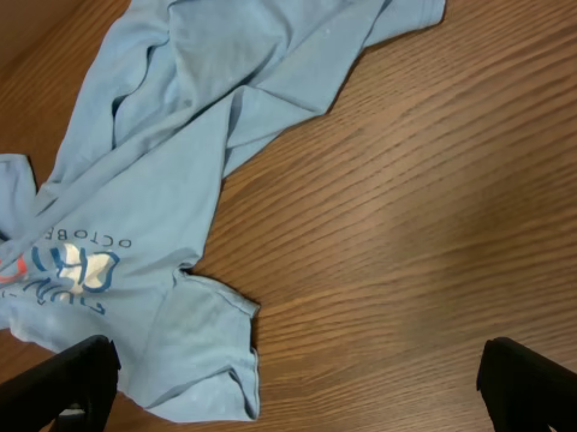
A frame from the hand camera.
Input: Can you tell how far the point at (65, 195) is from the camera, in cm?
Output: 45.5 centimetres
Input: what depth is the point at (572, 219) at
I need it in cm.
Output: 28.2 centimetres
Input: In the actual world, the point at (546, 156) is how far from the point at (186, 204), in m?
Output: 0.319 metres
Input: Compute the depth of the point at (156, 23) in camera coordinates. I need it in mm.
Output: 369 millimetres
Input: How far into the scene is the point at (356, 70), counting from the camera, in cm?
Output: 32.6 centimetres
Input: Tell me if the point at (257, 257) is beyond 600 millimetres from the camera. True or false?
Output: false
